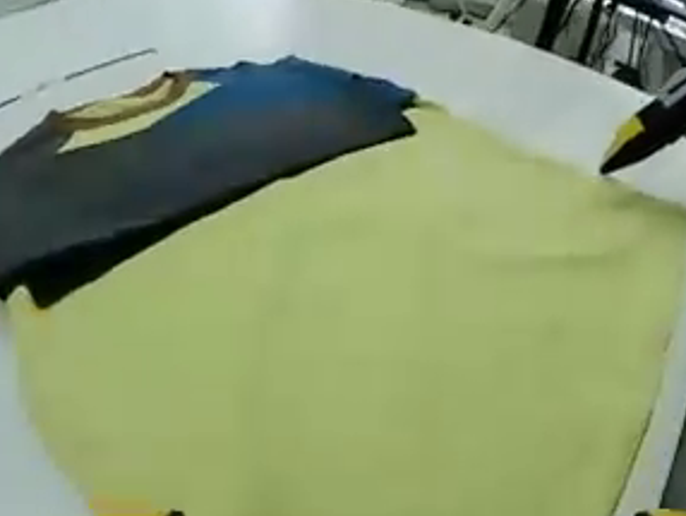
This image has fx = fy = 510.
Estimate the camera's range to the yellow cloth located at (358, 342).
about 19.9 cm

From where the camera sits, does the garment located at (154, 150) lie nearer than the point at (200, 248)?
no

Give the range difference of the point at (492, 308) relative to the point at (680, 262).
about -4.7 cm

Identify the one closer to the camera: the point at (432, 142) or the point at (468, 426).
the point at (468, 426)

